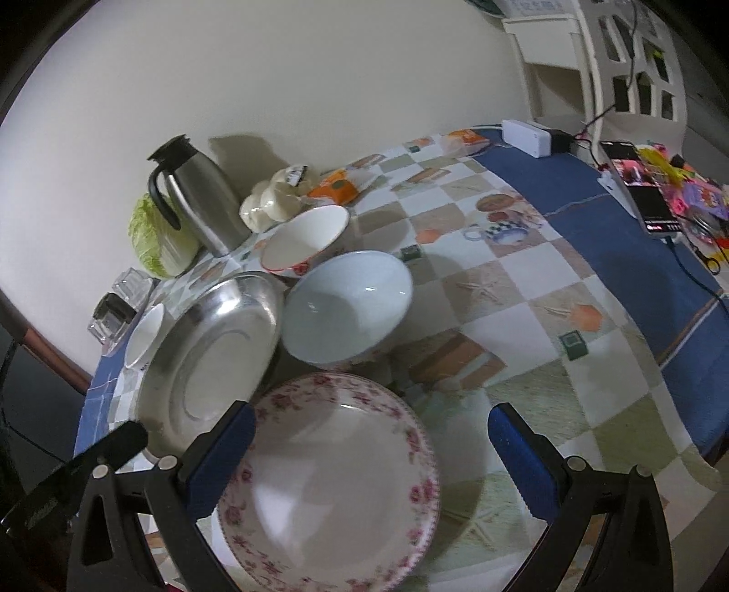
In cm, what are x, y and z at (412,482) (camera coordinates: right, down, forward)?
(2.8, 10.5, 15.9)

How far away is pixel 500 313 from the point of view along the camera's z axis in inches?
8.73

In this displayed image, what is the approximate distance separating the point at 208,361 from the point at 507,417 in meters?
0.307

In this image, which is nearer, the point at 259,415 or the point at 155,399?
the point at 259,415

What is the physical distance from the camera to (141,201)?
418 mm

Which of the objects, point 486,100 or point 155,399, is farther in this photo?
point 486,100

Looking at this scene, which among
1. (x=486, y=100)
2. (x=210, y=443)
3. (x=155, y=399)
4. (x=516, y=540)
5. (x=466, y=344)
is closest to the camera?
(x=210, y=443)

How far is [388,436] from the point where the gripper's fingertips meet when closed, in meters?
0.073

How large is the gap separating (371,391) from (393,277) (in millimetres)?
96

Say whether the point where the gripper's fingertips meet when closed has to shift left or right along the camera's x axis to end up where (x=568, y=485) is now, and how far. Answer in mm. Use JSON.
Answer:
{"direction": "right", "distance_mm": 56}

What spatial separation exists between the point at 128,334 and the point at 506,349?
774 mm

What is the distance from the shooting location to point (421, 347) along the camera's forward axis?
0.232 metres

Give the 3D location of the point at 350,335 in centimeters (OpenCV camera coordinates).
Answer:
(-1.7, 1.3, 24.7)

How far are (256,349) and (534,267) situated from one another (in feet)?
0.933

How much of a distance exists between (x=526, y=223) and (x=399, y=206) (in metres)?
0.178

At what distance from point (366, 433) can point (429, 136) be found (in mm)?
590

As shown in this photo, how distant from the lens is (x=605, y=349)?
0.162 meters

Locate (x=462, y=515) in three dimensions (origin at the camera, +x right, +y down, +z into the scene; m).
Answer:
(0.060, 0.126, 0.142)

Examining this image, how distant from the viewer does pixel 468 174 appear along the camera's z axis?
0.371 metres

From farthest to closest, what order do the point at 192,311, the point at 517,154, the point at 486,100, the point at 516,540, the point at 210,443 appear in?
the point at 486,100 → the point at 517,154 → the point at 192,311 → the point at 516,540 → the point at 210,443

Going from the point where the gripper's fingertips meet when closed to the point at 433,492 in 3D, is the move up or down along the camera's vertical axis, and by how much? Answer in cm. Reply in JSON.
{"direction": "down", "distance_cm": 6.1}

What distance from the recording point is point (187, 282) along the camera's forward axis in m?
0.518

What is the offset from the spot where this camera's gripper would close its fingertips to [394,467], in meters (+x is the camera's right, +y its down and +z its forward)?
(0.016, 0.063, 0.042)

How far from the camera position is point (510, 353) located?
0.197m

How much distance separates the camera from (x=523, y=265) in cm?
24.0

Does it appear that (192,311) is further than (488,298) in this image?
Yes

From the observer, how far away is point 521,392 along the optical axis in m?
0.177
